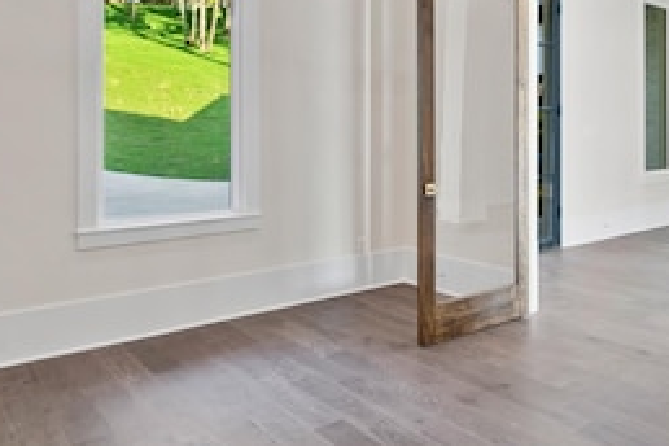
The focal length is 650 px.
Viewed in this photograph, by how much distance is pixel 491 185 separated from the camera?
408 cm

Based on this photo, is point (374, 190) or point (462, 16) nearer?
point (462, 16)

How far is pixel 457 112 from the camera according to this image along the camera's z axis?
3.98m

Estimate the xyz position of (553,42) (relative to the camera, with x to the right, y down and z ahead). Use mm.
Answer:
(2022, -1663, 5580)

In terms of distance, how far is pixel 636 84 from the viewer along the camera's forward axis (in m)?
6.43

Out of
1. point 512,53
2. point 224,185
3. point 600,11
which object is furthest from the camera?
point 600,11

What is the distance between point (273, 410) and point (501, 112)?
7.08ft

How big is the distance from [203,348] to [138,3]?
2080 millimetres

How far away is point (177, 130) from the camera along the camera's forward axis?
4494mm

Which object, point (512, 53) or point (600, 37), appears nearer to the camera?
point (512, 53)

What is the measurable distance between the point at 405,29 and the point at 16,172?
8.51 feet

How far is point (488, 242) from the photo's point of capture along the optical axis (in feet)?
13.7

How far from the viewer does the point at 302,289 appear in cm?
468

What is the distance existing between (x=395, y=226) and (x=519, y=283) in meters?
1.29

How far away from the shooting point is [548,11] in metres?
5.49

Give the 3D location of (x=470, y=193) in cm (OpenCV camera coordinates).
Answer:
(89, -20, 412)

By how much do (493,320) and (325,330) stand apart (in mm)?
988

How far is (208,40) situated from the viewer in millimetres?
4440

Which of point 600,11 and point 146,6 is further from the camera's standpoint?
point 600,11

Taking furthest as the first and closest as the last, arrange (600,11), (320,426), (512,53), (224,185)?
1. (600,11)
2. (224,185)
3. (512,53)
4. (320,426)

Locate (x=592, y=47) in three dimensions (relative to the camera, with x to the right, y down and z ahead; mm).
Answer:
(2596, -1757, 6005)

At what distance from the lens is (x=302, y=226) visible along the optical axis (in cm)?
466

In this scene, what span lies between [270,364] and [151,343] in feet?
2.71
